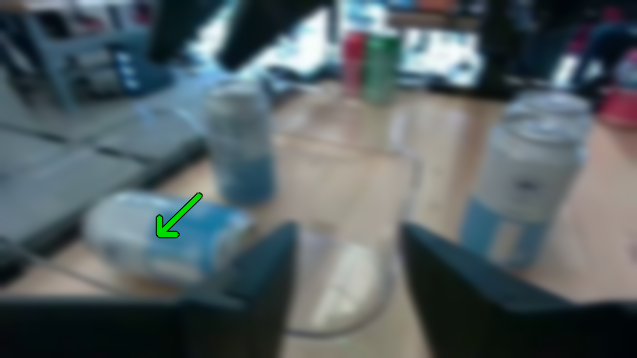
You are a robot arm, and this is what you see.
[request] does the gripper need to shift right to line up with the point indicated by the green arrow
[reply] No.
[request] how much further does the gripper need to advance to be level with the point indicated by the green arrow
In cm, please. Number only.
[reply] 9.9
